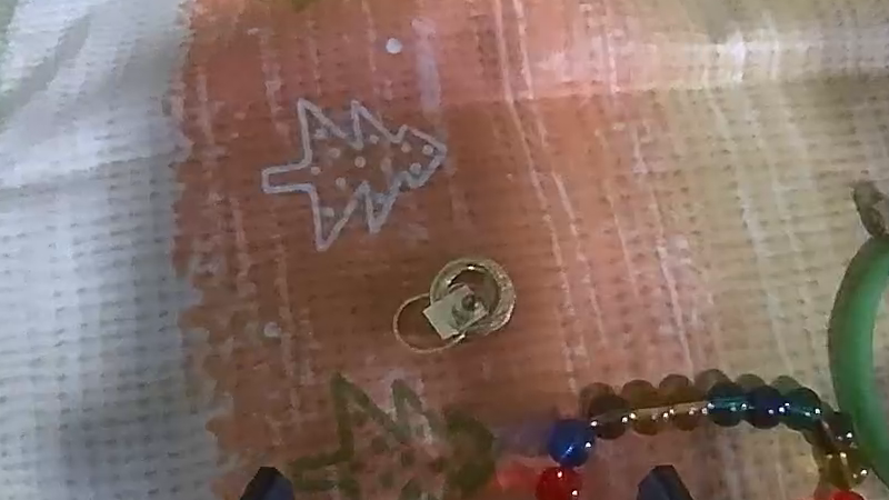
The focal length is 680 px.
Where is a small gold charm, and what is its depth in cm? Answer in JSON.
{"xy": [468, 299], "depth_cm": 14.4}
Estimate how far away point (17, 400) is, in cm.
13.4
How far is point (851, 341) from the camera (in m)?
0.140
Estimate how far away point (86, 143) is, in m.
0.150
